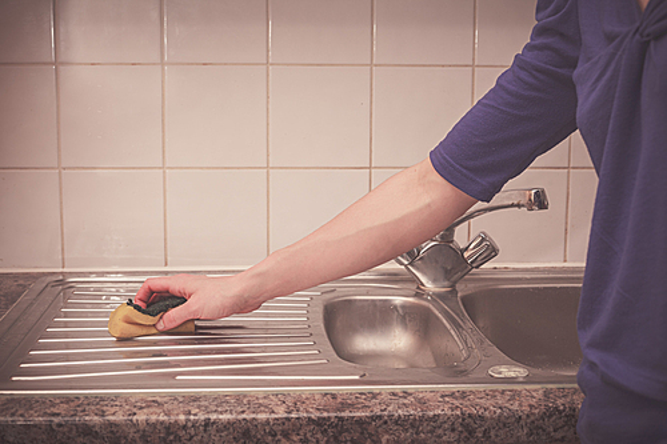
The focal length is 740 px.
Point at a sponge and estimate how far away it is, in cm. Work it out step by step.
Location: (144, 319)
Endpoints: (108, 324), (194, 320)
Span in pixels = √((194 − 108)² + (324 − 320)²) = 86 px
True span ≈ 10.1 cm
Depth = focal length × true span / span in pixels = 740 × 10.1 / 86 = 86.9 cm
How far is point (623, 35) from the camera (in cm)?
61.5
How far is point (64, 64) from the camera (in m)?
1.14
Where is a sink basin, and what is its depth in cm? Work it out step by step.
Location: (391, 332)
Endpoints: (323, 320), (463, 346)
Span in pixels = √((463 − 323)² + (346 − 320)²) = 142 px
True span ≈ 20.2 cm
Depth = focal length × true span / span in pixels = 740 × 20.2 / 142 = 105.3 cm
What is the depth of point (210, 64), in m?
1.16
